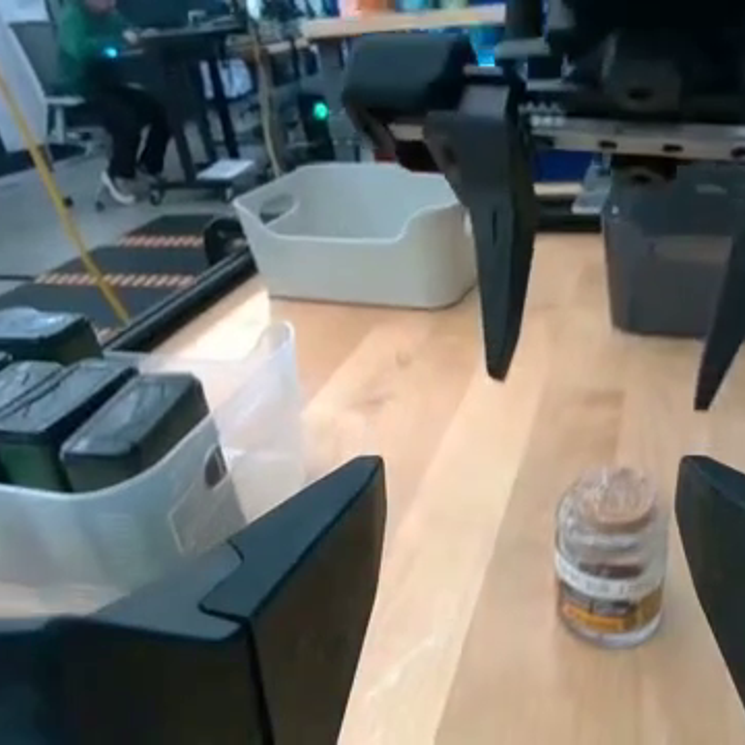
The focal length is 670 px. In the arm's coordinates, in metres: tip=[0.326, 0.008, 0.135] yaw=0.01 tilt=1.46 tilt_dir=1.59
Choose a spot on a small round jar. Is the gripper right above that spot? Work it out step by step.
Small round jar: at (605, 557)
Spot straight below the gripper: below the picture
Error right in the picture ~ 0.031 m
Error up in the picture ~ 0.090 m
Picture right, in the arm's axes = (cos(yaw), sin(yaw)) = (cos(0.01), sin(0.01)) = (1.000, 0.010)
Picture up, in the arm's axes = (-sin(yaw), cos(yaw)) = (-0.010, 1.000)
Move = error right * picture right + error up * picture up = 0.031 * (1.000, 0.010) + 0.090 * (-0.010, 1.000) = (0.030, 0.090) m
Target = tip + move = (0.326, 0.008) + (0.030, 0.090) = (0.356, 0.098) m
Distance to move = sqrt(0.030**2 + 0.090**2) = 0.095 m
Lined up (within 0.02 m)? 0.095 >= 0.02, so no
